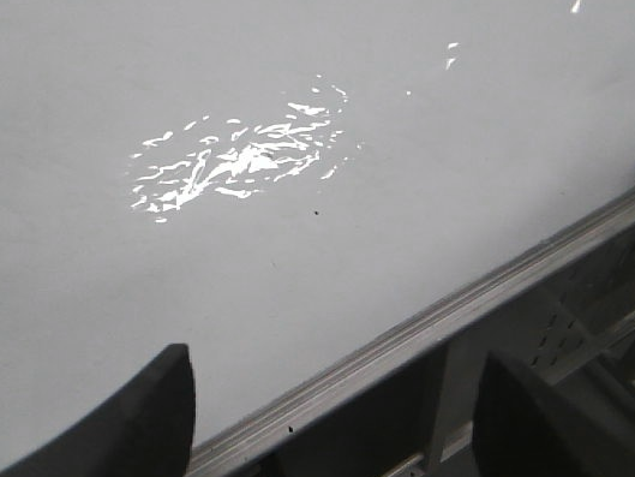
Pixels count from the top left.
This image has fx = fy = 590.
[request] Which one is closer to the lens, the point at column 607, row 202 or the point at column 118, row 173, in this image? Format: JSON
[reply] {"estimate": "point at column 118, row 173"}
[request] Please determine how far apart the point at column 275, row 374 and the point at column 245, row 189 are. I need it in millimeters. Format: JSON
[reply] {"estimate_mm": 85}
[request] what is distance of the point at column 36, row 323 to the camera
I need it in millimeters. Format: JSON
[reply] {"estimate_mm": 235}
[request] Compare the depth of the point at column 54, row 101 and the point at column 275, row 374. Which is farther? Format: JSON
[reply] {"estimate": "point at column 275, row 374"}
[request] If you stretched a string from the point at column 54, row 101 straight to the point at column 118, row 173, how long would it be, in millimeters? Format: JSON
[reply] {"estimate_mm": 35}
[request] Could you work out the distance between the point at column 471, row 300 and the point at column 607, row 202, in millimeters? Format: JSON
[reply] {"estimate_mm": 93}
